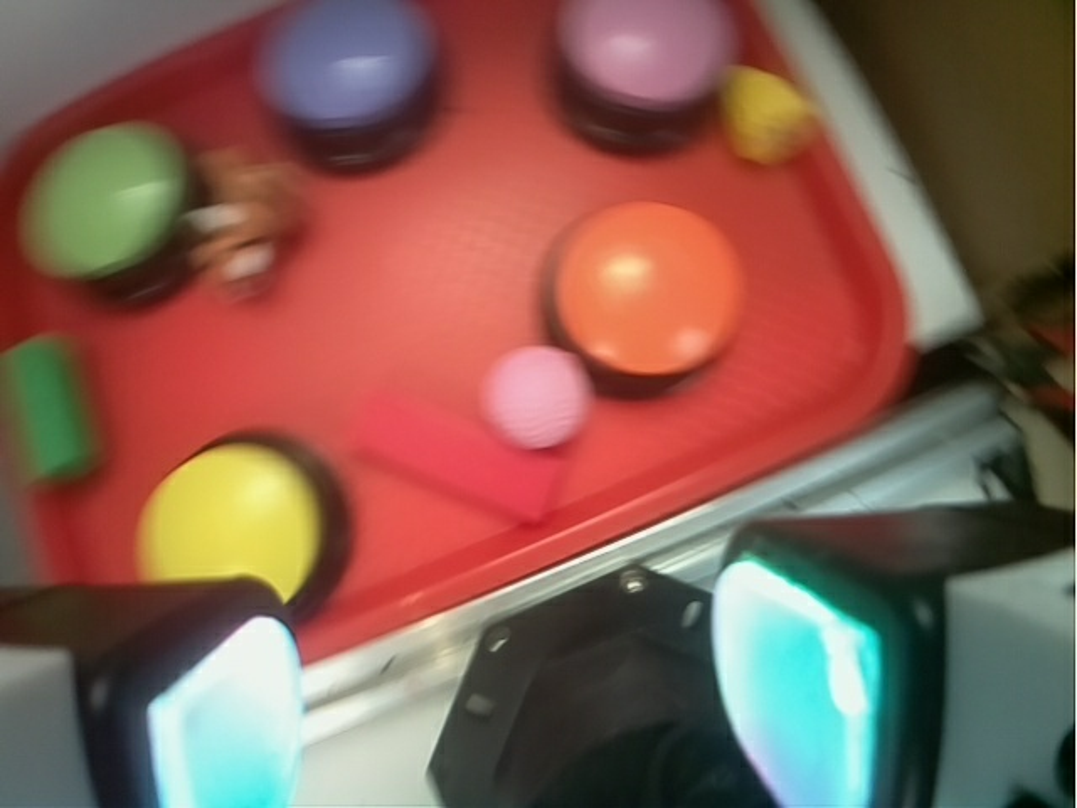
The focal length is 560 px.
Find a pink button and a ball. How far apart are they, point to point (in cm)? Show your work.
Pink button: at (645, 47), depth: about 23.6 cm
Ball: at (535, 396), depth: about 22.6 cm
Offset across the image: about 16.2 cm
Depth offset = 23.6 - 22.6 = 1.0 cm
Total distance = sqrt(offset across the image^2 + depth offset^2) = sqrt(16.2^2 + 1.0^2) = 16.2 cm
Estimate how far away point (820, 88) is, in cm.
27.8
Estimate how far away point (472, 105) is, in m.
0.275
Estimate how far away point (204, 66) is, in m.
0.276
